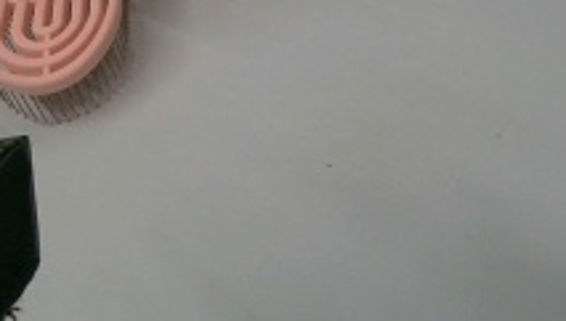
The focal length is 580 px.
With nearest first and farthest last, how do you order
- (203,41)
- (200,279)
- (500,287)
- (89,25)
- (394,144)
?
(500,287) < (200,279) < (394,144) < (89,25) < (203,41)

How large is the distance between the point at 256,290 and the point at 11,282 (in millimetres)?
114

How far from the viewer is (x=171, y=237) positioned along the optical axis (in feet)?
0.676

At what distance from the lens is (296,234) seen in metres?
0.197

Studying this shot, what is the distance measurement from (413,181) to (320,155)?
0.117 feet

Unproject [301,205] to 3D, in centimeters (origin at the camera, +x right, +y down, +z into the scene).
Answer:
(0.6, 1.5, 20.4)

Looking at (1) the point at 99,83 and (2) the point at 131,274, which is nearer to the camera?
(2) the point at 131,274

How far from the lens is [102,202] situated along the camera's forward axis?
22.3 centimetres

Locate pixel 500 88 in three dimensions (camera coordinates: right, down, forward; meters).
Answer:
(0.083, -0.028, 0.221)

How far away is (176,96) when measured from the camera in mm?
255

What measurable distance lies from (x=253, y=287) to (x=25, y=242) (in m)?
0.113

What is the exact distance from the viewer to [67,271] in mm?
205

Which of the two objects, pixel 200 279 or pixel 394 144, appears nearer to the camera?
pixel 200 279

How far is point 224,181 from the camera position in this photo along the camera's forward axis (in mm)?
218

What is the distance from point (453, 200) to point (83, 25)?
0.174m

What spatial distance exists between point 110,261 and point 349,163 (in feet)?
0.302

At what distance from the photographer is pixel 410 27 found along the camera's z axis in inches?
10.02

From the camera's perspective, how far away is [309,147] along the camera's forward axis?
221mm

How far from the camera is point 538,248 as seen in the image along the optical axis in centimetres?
17.7

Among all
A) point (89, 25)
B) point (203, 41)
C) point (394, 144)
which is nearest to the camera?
point (394, 144)

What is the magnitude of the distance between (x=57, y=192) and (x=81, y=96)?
2.05 inches

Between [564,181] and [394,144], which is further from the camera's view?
[394,144]

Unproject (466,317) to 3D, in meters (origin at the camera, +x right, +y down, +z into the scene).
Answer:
(0.051, 0.044, 0.168)
